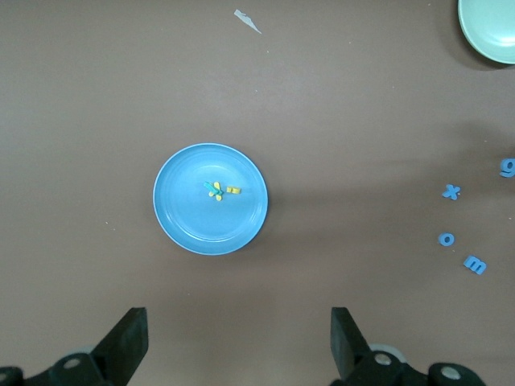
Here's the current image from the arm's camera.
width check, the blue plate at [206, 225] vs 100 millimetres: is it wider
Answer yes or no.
Yes.

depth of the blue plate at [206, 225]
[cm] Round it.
I'd say 56 centimetres.

